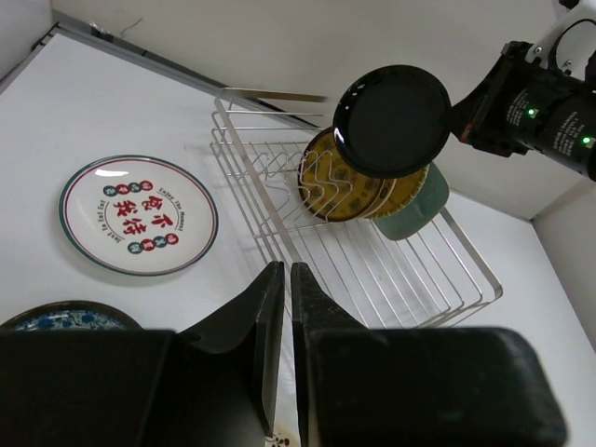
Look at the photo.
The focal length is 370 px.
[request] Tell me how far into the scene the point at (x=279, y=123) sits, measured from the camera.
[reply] about 69.1 cm
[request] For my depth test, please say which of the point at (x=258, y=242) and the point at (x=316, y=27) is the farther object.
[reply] the point at (x=316, y=27)
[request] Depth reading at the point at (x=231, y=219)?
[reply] about 50.8 cm
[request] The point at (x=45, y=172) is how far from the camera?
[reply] about 42.0 cm
